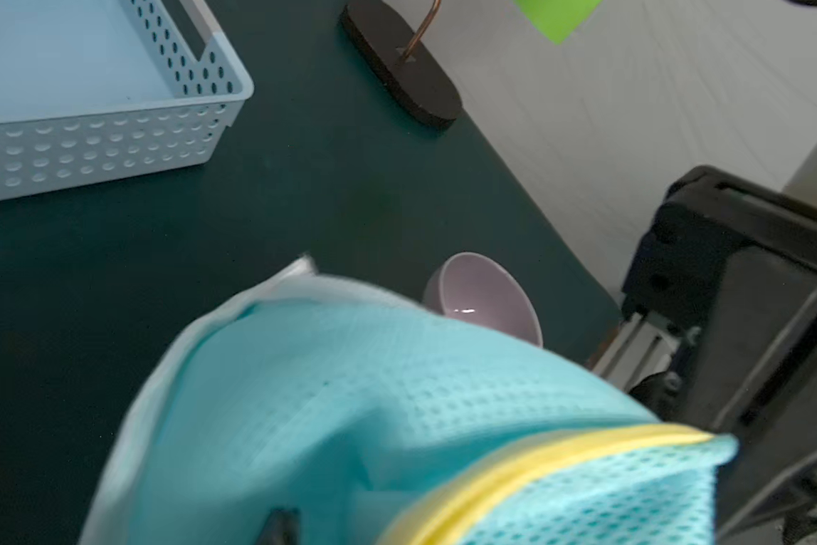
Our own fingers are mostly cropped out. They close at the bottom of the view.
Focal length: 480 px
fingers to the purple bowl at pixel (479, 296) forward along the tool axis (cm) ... 33
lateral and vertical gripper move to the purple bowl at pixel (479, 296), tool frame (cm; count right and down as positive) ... [12, 14]
